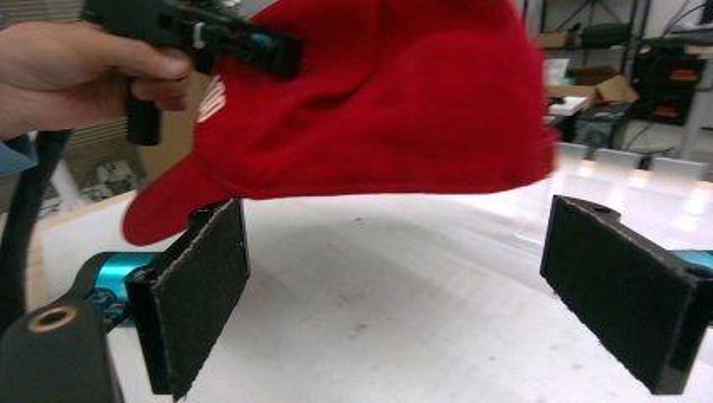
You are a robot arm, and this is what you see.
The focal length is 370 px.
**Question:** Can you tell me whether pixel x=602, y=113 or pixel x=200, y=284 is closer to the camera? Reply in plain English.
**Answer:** That's pixel x=200, y=284.

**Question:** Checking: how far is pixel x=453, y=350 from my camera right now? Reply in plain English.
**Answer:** Somewhere near 22.1 centimeters.

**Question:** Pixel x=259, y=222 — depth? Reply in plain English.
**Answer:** The depth is 39.7 centimeters.

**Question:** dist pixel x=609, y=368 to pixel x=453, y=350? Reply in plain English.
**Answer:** Somewhere around 8.3 centimeters.

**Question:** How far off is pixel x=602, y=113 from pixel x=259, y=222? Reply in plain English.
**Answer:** It comes to 171.3 centimeters.

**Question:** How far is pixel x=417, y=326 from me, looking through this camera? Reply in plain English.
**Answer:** Approximately 24.1 centimeters.

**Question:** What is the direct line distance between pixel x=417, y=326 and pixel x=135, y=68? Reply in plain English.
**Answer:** Close to 24.3 centimeters.

